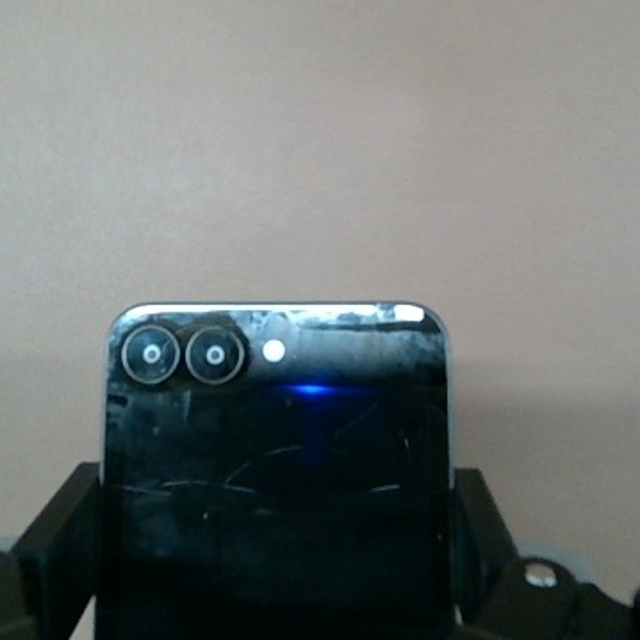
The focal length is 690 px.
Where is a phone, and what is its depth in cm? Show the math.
Position in the image: (277, 464)
Edge pixels: (102, 485), (451, 485)
Apparent span = 451 − 102 = 349 px
Physical span ≈ 7.6 cm
Depth = focal length × physical span ÷ apparent span = 690 × 7.6 ÷ 349 = 15.0 cm
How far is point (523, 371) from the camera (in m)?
0.286
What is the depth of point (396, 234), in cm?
28.7
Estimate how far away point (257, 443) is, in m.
0.150
